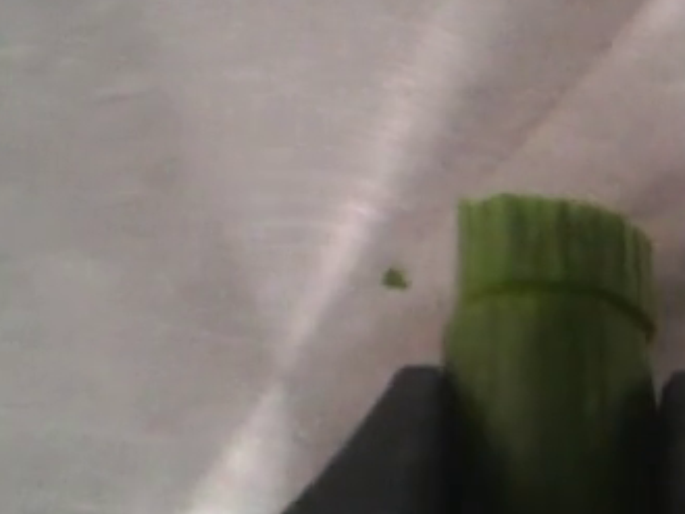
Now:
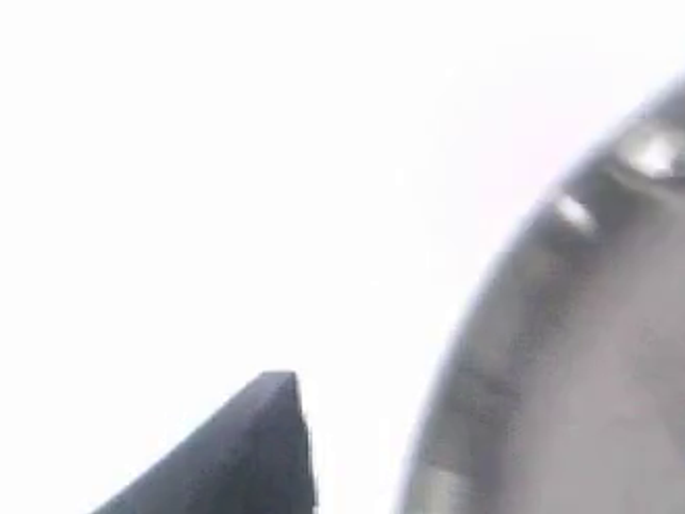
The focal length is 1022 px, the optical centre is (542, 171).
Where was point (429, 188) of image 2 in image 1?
out of view
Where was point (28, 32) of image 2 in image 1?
out of view
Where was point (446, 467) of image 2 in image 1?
out of view
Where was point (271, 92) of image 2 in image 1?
out of view
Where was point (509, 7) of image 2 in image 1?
out of view
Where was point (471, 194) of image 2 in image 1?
out of view
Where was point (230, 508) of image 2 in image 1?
on the gripper
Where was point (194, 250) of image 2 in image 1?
out of view
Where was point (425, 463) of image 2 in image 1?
out of view
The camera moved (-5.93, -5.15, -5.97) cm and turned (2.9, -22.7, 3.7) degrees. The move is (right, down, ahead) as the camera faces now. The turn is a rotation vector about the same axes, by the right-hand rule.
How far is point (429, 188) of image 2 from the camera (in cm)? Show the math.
Same point in image 1: out of view, so can't triangulate
Depth by eye ≈ 29.9 cm
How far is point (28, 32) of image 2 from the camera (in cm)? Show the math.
Same point in image 1: out of view, so can't triangulate
Depth by eye ≈ 39.0 cm
